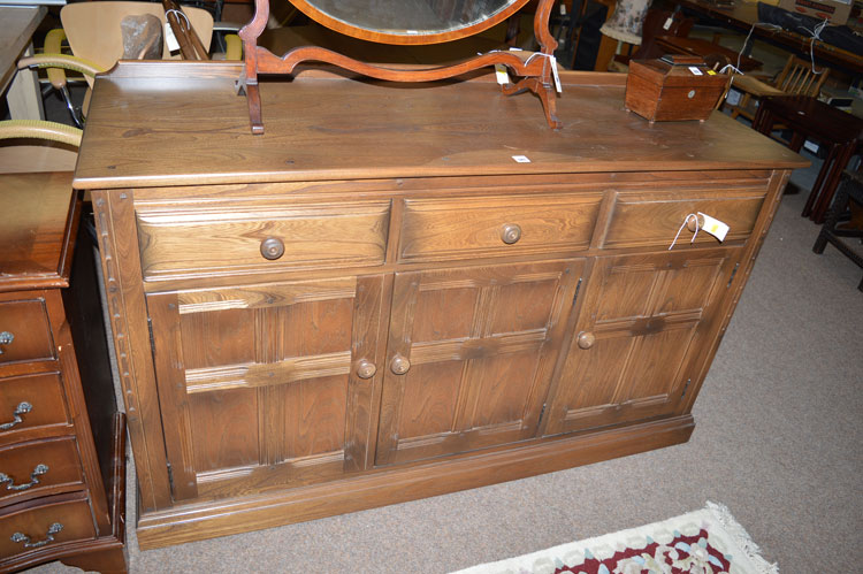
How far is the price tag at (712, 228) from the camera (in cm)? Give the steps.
Edge pixels: (697, 213), (728, 233)
Real size ≈ 9.2 cm
Size in the image = √((728 − 697)² + (233 − 213)²) = 37 px
Focal length ≈ 650 px
Depth = focal length × real size ÷ size in the image = 650 × 9.2 ÷ 37 = 161.6 cm
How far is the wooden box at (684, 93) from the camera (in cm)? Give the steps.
Edge pixels: (625, 88), (728, 88)
Real size ≈ 28.2 cm
Size in the image = 728 − 625 = 103 px
Depth = focal length × real size ÷ size in the image = 650 × 28.2 ÷ 103 = 178.0 cm
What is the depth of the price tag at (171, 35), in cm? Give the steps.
Edge pixels: (164, 23), (176, 51)
Real size ≈ 7.8 cm
Size in the image = √((176 − 164)² + (51 − 23)²) = 30 px
Depth = focal length × real size ÷ size in the image = 650 × 7.8 ÷ 30 = 169.0 cm
